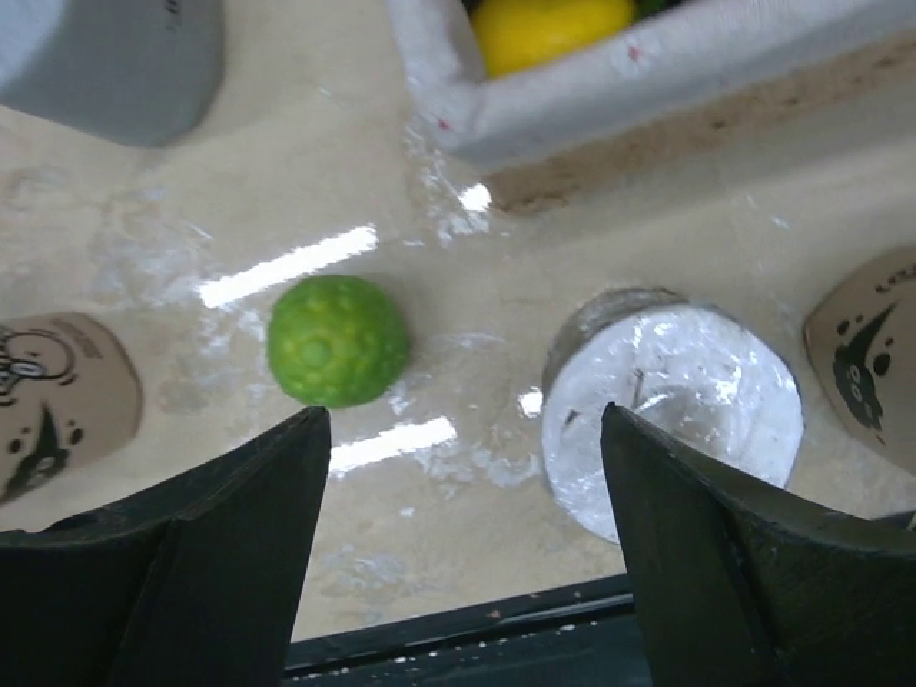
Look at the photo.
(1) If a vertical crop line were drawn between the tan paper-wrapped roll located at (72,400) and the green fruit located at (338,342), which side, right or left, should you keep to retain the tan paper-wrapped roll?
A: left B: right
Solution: A
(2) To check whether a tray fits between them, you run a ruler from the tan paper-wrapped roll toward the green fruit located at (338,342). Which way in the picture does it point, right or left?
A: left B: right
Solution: B
